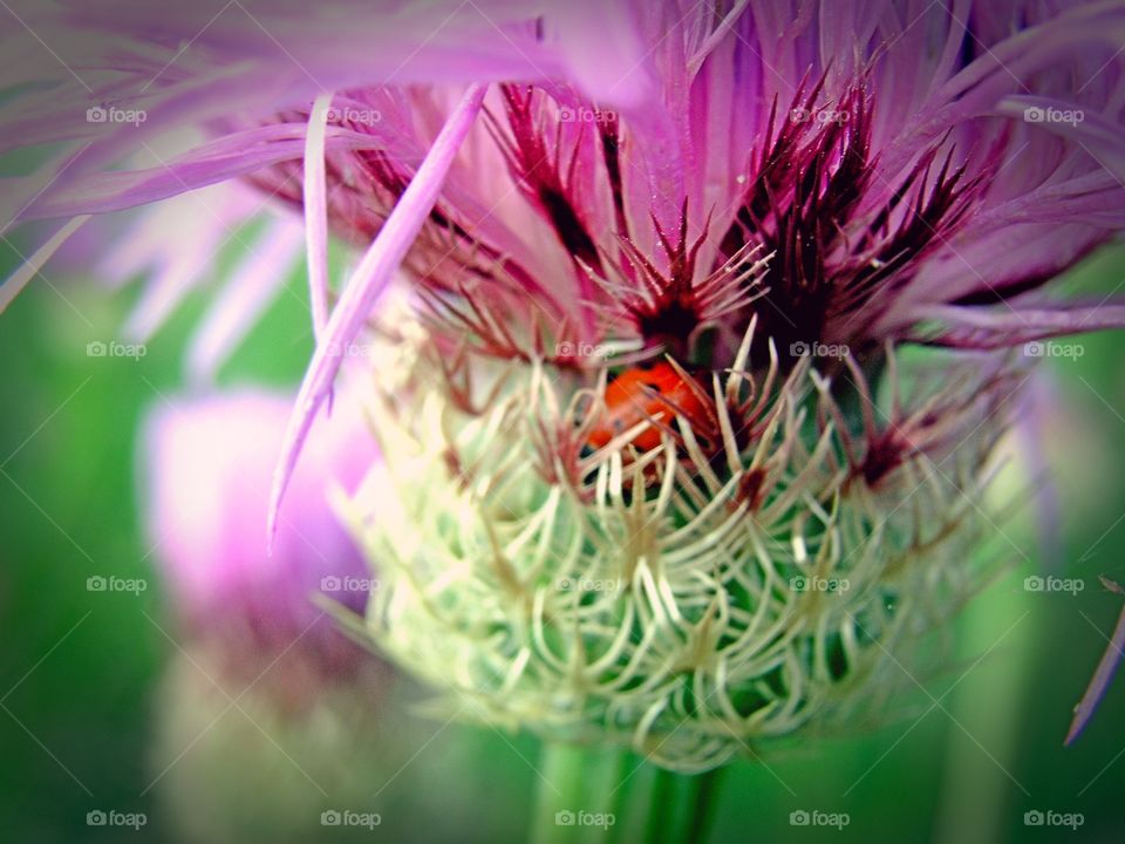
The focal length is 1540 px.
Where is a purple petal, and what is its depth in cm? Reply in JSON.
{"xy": [370, 285], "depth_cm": 7.6}
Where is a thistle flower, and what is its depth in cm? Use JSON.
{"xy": [232, 548], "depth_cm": 9.1}
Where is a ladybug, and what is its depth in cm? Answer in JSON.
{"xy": [647, 405], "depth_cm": 8.3}
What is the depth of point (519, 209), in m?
0.081
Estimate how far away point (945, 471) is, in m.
0.087
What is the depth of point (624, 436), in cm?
8.2
